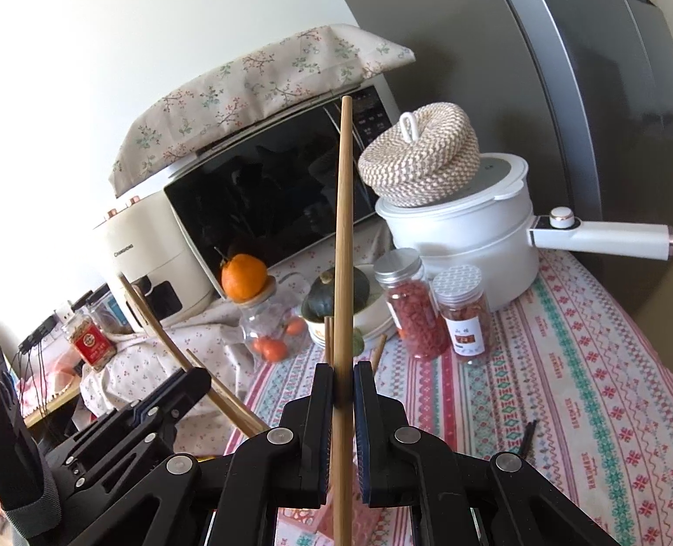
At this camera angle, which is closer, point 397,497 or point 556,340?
point 397,497

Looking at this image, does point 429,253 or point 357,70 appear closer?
point 429,253

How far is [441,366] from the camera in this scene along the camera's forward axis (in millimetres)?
391

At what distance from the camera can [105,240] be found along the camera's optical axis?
0.549 metres

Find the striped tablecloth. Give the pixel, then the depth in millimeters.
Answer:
(583, 362), 280 millimeters

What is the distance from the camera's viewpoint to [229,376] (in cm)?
65.5

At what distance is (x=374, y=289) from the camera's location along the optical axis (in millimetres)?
494

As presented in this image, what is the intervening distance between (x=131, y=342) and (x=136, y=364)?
2.39 inches

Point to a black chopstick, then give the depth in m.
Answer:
[528,436], 0.247 m

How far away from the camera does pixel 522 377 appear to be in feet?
1.024

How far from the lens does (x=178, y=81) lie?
28.98 inches

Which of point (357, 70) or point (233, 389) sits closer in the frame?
point (357, 70)

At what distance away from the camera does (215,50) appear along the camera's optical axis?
0.727m

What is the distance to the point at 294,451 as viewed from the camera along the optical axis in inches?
2.79

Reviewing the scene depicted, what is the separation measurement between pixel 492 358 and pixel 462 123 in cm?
29.5

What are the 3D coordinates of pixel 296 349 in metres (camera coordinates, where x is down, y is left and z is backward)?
(0.137, 0.072, -0.555)

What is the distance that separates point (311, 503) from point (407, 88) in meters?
0.897

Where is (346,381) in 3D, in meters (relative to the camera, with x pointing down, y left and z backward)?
(0.039, -0.003, -0.110)

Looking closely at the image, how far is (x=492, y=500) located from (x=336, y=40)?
65.2cm
